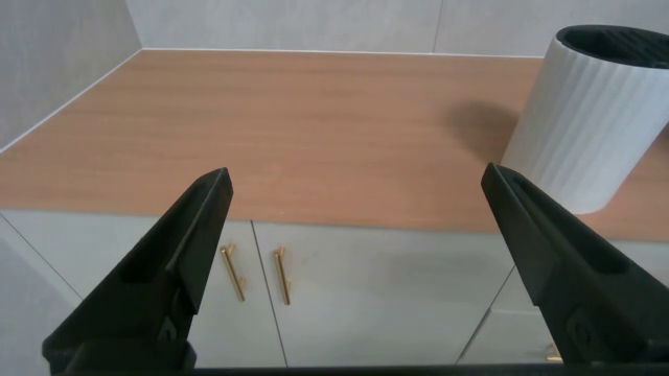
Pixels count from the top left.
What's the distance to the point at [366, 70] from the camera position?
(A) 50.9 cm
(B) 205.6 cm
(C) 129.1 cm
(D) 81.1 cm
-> (D)
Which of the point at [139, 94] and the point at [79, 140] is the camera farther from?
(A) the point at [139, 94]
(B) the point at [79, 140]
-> (A)
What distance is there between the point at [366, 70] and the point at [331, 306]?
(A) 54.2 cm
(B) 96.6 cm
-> (A)
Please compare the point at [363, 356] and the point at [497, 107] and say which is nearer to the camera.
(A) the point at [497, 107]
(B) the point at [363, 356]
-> (A)
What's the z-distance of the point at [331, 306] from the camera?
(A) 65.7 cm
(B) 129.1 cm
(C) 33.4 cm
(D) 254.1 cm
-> (A)
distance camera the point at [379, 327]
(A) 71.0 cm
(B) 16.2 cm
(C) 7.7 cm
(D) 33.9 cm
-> (A)
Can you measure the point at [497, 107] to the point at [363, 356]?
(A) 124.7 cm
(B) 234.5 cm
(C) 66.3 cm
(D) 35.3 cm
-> (C)
